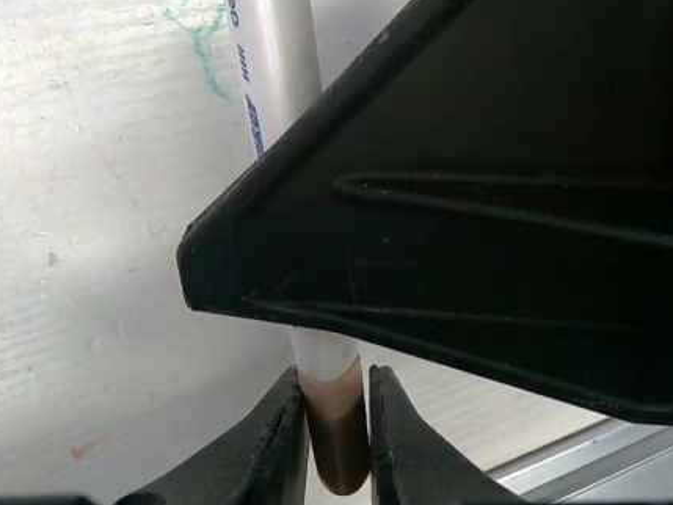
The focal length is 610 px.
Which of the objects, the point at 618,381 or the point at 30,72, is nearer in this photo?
the point at 618,381

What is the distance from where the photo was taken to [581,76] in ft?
0.222

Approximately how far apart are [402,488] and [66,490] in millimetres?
125

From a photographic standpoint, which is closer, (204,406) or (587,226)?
(587,226)

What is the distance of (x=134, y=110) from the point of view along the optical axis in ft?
0.525

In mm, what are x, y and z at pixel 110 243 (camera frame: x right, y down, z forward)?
(-58, -2, 162)

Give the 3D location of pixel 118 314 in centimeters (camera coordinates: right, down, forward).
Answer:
(-5.7, 1.6, 16.5)

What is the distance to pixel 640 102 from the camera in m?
0.066

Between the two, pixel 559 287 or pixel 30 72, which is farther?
pixel 30 72

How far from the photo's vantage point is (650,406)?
0.072 meters

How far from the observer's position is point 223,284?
0.335 feet

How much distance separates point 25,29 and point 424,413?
151 millimetres

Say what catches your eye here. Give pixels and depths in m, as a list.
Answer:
- small brownish stubby pen cap [338, 446]: 0.121 m

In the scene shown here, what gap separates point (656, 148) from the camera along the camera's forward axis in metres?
0.067

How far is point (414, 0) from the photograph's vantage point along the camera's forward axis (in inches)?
2.82

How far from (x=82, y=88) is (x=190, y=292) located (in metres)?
0.079

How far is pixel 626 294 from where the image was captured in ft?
0.238

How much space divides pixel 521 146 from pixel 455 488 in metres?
0.044
